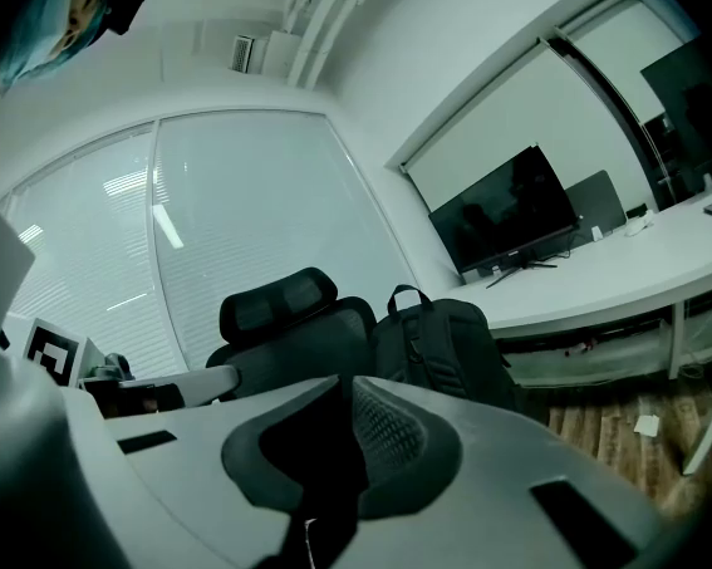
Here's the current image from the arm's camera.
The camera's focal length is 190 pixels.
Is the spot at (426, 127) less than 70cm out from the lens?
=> no
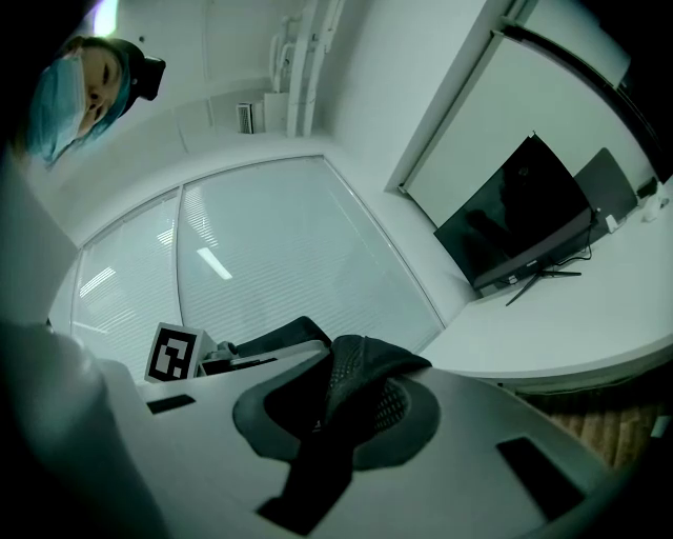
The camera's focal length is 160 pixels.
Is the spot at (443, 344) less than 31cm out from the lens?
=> no
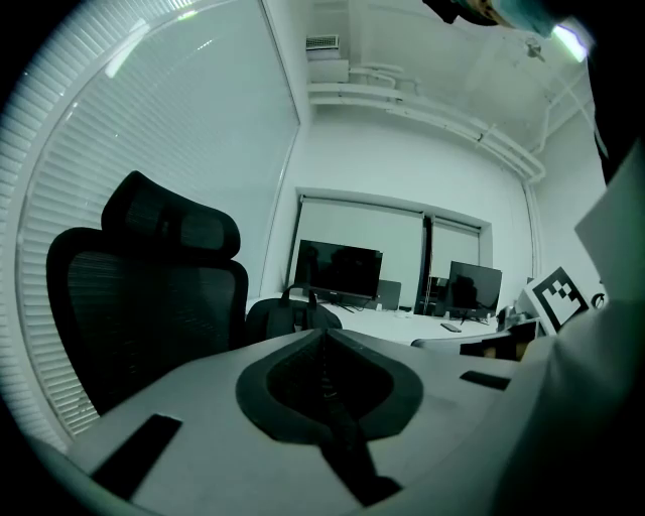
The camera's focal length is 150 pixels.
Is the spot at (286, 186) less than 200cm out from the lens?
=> yes
